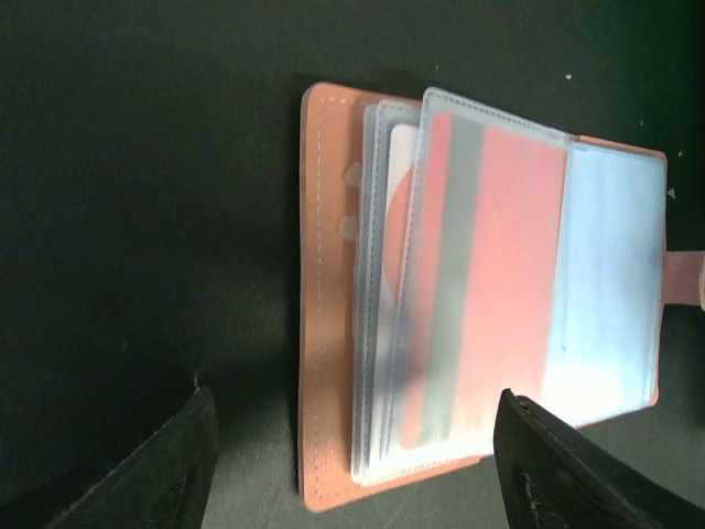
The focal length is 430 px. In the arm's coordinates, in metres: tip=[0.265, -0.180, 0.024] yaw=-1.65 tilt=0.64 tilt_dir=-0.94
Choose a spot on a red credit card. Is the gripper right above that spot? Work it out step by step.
Red credit card: at (485, 276)
Spot straight below the gripper: (328, 397)
Gap right in the image ≈ 0.045 m
Gap up in the image ≈ 0.030 m
Image right, in the arm's axes = (cos(yaw), sin(yaw)) = (cos(-1.65), sin(-1.65)) = (-0.079, -0.997)
Image up, in the arm's axes = (-sin(yaw), cos(yaw)) = (0.997, -0.079)
Move = gap right × image right + gap up × image up = 0.045 × (-0.079, -0.997) + 0.030 × (0.997, -0.079) = (0.026, -0.047) m
Goal = tip + move = (0.265, -0.180) + (0.026, -0.047) = (0.291, -0.227) m
Distance to move = √(0.026² + (-0.047)²) = 0.054 m
Lined up (within 0.02 m)? 0.054 ≥ 0.02, so no
